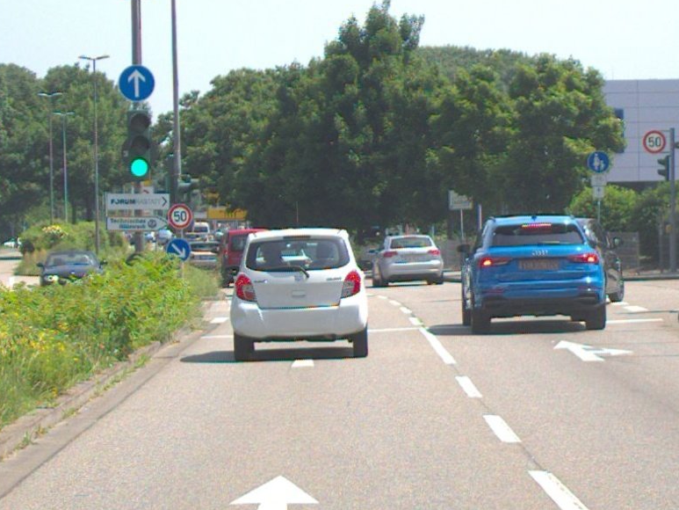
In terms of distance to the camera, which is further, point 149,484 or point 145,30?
point 145,30

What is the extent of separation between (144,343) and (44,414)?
34.4 feet

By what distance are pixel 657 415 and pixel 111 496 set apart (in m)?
8.09

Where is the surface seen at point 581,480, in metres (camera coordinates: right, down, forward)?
(1.47, 1.37, 18.33)

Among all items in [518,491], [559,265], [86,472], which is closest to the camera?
[518,491]

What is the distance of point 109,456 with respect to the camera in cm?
2038

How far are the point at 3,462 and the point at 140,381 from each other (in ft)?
38.2

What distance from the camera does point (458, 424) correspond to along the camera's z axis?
76.8 ft

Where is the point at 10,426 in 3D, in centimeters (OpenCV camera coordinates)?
(-227, 118, 2080)

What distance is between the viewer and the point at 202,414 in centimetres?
2477

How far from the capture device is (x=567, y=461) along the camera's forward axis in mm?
19594

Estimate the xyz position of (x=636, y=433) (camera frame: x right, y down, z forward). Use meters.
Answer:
(2.22, 1.33, 22.51)

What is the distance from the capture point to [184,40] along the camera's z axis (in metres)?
48.7

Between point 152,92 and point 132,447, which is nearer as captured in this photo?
point 132,447

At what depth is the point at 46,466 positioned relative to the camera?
19.6m

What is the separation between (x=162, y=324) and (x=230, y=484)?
15.5 meters

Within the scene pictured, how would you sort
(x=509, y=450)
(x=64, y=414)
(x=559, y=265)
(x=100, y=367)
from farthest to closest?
(x=559, y=265), (x=100, y=367), (x=64, y=414), (x=509, y=450)

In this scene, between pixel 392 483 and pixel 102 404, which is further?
pixel 102 404

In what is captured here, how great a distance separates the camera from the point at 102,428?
77.3ft

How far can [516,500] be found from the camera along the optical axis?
1697 centimetres

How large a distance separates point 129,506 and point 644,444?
5.80 meters

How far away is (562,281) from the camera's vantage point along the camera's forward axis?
40510 mm

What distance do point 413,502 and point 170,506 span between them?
4.44 ft
